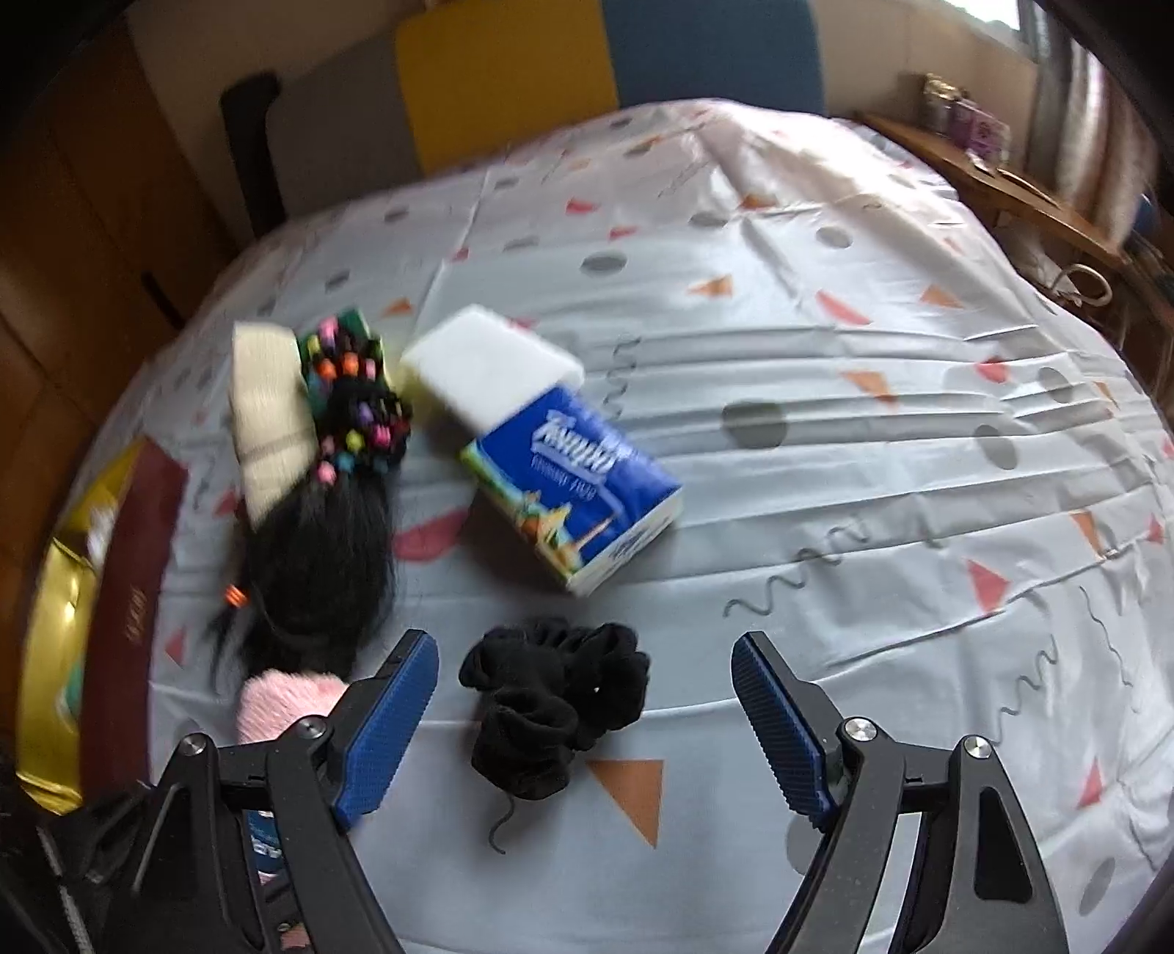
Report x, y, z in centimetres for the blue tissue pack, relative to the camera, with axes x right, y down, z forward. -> [-0.1, -1.0, 15.7]
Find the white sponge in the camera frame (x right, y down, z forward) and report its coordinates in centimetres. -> [-4.5, -7.5, 21.0]
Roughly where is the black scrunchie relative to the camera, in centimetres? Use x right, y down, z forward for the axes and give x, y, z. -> [-0.6, 4.6, 10.6]
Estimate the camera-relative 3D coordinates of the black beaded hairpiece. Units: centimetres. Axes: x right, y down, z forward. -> [-10.2, 0.7, 15.6]
